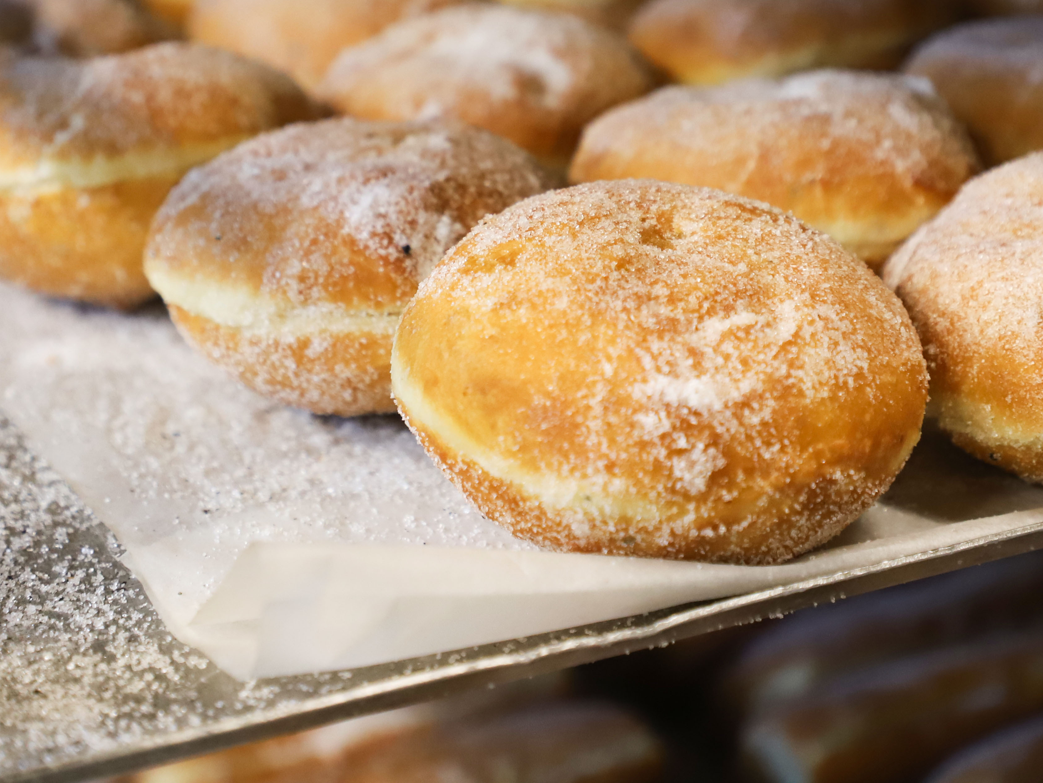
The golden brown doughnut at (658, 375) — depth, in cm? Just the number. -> 42.4
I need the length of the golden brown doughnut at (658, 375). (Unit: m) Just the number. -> 0.088
